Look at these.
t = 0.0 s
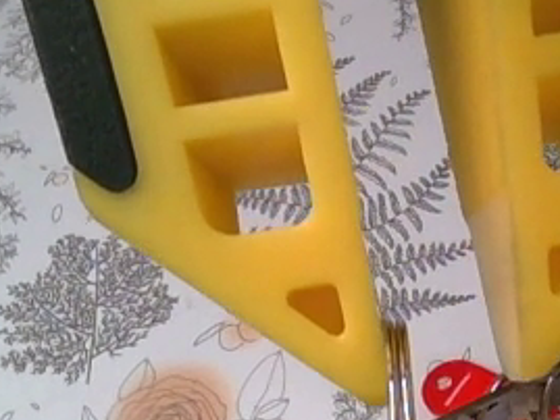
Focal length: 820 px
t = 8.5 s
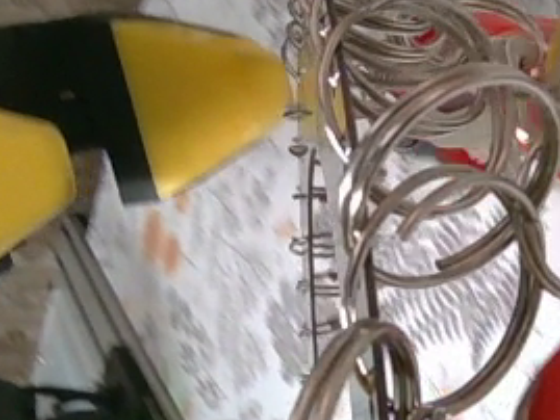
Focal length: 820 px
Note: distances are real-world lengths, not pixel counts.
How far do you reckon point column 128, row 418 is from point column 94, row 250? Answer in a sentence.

Going straight from point column 128, row 418 to point column 94, row 250 covers 20.3cm.

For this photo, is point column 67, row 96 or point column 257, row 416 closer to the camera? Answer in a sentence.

In the depth comparison of point column 67, row 96 and point column 257, row 416, the closer one is point column 67, row 96.

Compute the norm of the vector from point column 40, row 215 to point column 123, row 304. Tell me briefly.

Straight-line distance, point column 40, row 215 to point column 123, row 304: 48.2cm.

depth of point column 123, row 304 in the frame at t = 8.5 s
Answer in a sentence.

Looking through the camera, point column 123, row 304 in the frame at t = 8.5 s is about 62.9cm away.

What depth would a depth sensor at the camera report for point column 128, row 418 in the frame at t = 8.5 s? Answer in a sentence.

Seen from the camera, point column 128, row 418 in the frame at t = 8.5 s lies at a depth of 54.0cm.

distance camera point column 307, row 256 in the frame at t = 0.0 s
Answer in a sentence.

From the lens, point column 307, row 256 in the frame at t = 0.0 s is about 8.0cm away.

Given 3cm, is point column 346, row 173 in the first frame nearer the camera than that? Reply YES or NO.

NO

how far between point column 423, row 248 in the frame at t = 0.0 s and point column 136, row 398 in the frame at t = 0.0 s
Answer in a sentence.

Point column 136, row 398 in the frame at t = 0.0 s lies at a distance from point column 423, row 248 in the frame at t = 0.0 s of about 11.2cm.

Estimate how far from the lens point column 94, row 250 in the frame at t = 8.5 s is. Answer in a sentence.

Along the camera's viewing axis, point column 94, row 250 in the frame at t = 8.5 s is 70.7cm out.

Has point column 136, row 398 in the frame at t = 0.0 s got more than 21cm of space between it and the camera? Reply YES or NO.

YES

